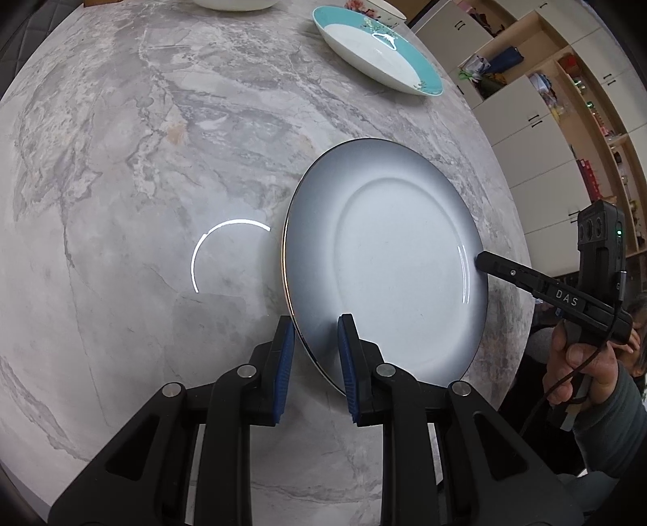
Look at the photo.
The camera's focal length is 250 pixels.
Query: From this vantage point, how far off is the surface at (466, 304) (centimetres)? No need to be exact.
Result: 19
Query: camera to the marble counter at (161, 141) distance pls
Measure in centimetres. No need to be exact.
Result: 13
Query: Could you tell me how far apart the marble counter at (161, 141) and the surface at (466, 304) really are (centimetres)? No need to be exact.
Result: 27
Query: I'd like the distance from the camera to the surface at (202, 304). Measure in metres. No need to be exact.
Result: 0.13
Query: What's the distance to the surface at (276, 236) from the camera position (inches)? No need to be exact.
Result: 6
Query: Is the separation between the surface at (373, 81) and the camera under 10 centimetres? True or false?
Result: False.
